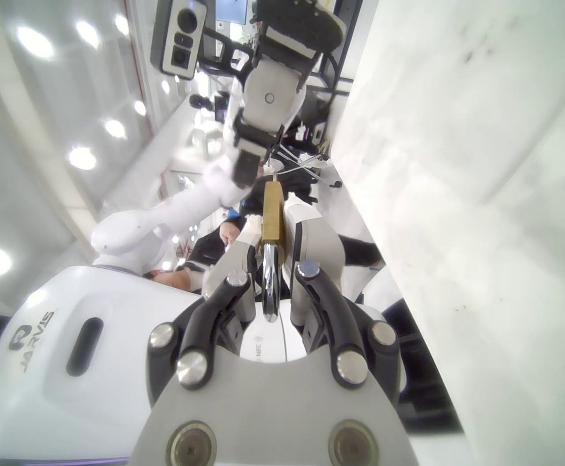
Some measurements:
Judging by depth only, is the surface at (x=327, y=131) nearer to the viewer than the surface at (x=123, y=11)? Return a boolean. True
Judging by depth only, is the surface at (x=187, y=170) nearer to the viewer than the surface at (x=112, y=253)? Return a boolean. False
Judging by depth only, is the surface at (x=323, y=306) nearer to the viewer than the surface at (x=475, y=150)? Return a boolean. True
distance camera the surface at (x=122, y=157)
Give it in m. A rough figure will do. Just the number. 4.3
